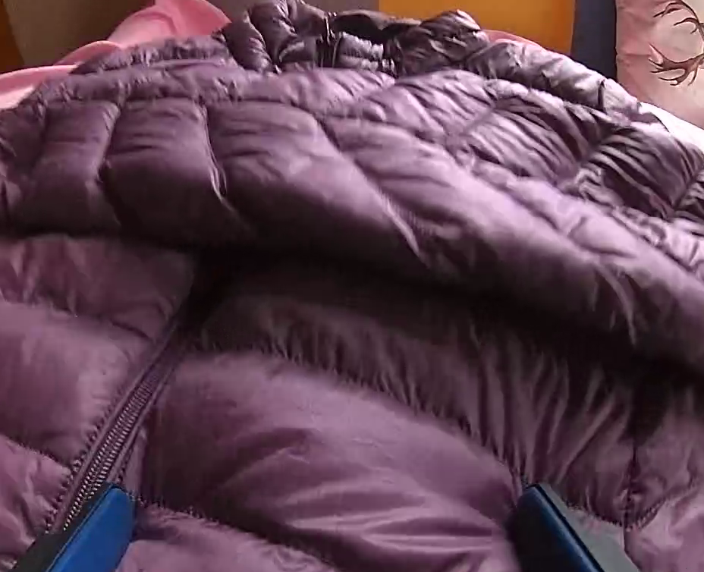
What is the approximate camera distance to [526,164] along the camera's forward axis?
181 mm

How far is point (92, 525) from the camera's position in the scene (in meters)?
0.08

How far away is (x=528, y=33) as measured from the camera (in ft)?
2.53

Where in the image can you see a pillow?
(674, 5)

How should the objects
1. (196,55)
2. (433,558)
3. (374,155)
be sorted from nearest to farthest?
(433,558)
(374,155)
(196,55)

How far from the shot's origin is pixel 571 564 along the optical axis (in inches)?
2.99

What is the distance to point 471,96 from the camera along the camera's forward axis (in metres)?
0.22

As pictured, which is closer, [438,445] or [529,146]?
[438,445]

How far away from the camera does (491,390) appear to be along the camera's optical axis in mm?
123

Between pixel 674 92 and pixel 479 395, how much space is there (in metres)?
0.88

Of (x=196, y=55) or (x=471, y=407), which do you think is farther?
(x=196, y=55)

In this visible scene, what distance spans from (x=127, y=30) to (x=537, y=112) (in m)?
0.70

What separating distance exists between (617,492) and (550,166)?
0.13 metres

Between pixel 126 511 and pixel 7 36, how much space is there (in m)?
1.72

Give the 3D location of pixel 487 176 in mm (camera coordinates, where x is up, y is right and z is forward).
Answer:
(42, 51, 169)

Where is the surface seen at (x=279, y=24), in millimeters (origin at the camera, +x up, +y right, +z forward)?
(182, -46, 283)

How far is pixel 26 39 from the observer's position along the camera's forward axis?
3.608 feet

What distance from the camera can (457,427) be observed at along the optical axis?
0.390ft
